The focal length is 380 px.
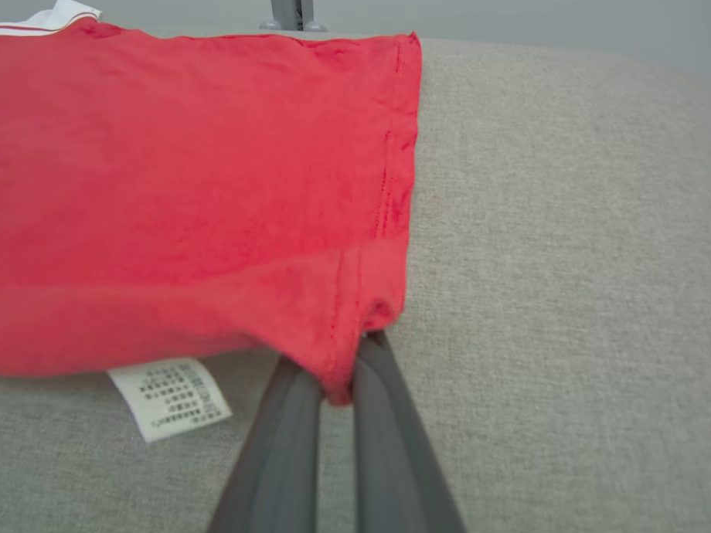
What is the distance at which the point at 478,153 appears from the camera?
22.1cm

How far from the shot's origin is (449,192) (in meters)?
0.202

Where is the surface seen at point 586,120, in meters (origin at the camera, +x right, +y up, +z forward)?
(0.152, 0.096, 0.249)

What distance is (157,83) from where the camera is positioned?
24.5cm

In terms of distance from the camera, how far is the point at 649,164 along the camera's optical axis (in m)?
0.228

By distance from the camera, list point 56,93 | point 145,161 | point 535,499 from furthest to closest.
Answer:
point 56,93
point 145,161
point 535,499

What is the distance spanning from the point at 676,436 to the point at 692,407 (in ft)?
0.053

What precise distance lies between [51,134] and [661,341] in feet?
1.111

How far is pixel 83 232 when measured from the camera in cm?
17.6

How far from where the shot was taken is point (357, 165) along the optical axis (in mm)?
206

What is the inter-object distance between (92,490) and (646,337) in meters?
0.227

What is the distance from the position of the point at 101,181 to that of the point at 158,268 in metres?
0.071

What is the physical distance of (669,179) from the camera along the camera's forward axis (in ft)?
0.725

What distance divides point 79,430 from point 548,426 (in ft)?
0.577

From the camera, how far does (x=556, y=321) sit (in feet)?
0.541

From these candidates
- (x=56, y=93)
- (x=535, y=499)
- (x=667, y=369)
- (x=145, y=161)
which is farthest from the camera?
(x=56, y=93)

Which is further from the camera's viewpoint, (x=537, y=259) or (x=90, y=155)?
(x=90, y=155)

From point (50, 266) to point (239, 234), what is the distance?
0.088 m

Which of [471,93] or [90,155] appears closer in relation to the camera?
[90,155]

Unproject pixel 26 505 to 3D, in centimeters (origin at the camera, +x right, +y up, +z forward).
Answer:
(-11.6, -8.4, 12.1)

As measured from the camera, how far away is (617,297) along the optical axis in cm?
17.4

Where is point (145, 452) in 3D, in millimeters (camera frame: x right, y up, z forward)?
(-76, -67, 131)
